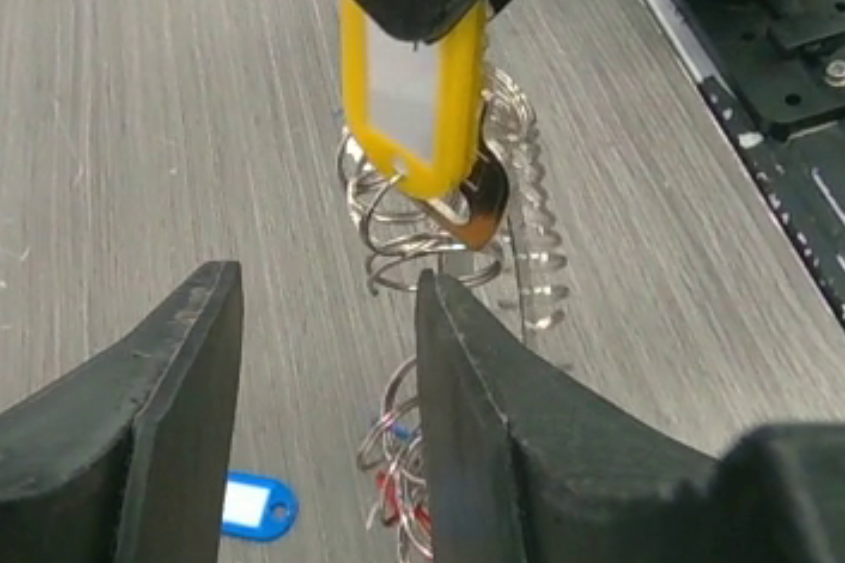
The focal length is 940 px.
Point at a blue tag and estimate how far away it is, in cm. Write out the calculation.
Location: (259, 509)
Opposite edges: (256, 541), (265, 477)
Apparent size = sqrt((265 - 256)^2 + (541 - 477)^2) = 65 px
Actual size: about 2.2 cm
Depth = focal length * actual size / apparent size = 940 * 2.2 / 65 = 31.8 cm
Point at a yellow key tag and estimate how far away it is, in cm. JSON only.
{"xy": [410, 94], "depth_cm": 11.9}
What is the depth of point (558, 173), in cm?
40.0
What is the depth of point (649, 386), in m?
0.332
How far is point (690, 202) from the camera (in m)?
0.374
